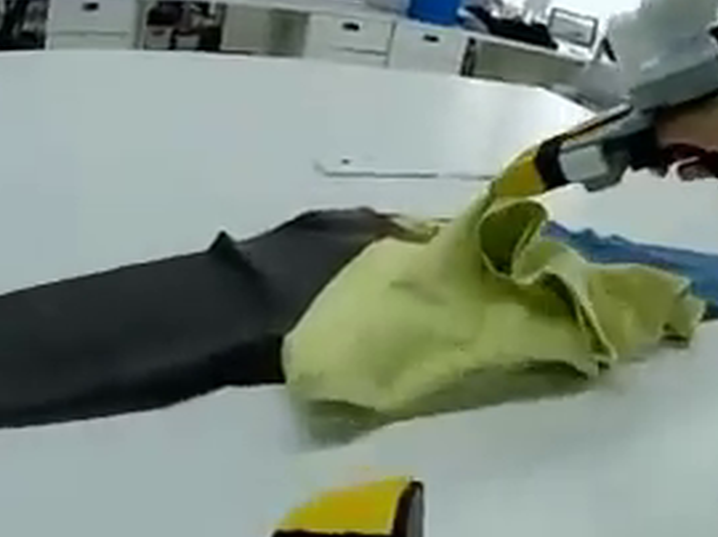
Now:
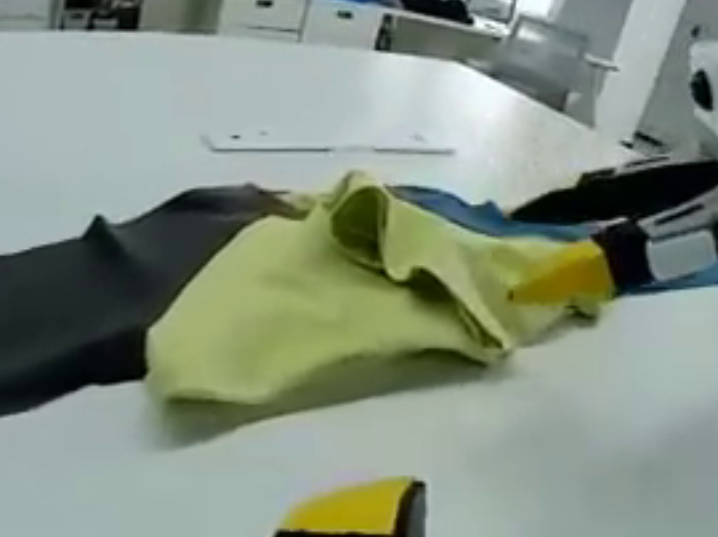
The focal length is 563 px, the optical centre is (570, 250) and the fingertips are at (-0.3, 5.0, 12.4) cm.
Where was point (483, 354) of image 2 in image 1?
[592, 370]
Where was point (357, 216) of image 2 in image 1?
[500, 233]
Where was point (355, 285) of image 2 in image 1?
[484, 302]
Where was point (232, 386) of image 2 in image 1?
[370, 393]
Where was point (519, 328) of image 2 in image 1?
[624, 346]
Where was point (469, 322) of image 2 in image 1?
[588, 339]
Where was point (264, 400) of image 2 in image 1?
[398, 406]
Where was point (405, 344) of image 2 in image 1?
[525, 358]
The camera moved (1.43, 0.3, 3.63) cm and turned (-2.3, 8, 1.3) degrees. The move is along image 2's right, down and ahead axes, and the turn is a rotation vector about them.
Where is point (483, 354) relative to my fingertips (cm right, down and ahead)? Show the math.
In image 1: (592, 370)
Lens distortion: small
With the camera's turn undone = (592, 370) rotated by (2.3, -8, -1.3) degrees = (516, 347)
Shift in x = 516 - 483 = 33 px
Pixels from centre = 516 - 570 = -54 px
Depth = (focal length · move right - pixels from centre · move ahead) / shift = (563 · 1.43 - (-54) · 3.63) / 33 = (805.09 - (-196.02)) / 33 = 1001.11 / 33 = 30.3 cm
Right of the camera ≈ -4.8 cm
Down from the camera ≈ 5.7 cm
Offset = (right, down, depth) - fingertips = (-4.8, 5.7, 30.3) - (-0.3, 5.0, 12.4) = (-4.5, 0.7, 17.9) cm
Between the fingers? no
